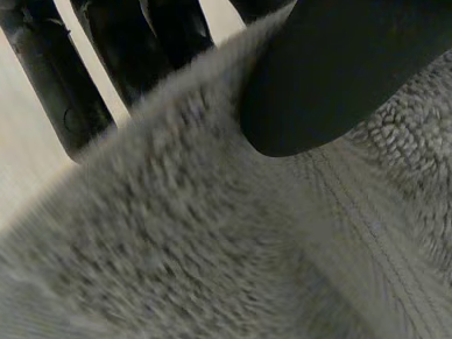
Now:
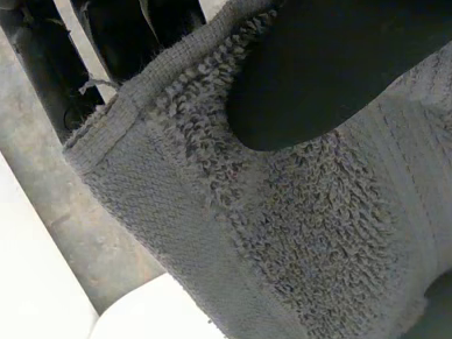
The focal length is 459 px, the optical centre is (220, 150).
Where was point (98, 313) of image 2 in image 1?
out of view
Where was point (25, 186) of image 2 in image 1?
out of view
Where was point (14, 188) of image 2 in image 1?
out of view
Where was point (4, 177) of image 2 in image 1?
out of view
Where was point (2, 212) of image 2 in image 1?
out of view
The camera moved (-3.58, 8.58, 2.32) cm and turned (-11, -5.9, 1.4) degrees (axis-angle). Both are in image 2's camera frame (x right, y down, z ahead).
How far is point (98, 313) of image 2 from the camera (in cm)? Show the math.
Match in image 1: out of view, so can't triangulate
Depth by eye ≈ 64.4 cm
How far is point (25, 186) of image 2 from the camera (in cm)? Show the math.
Match in image 1: out of view, so can't triangulate
Depth by eye ≈ 62.0 cm
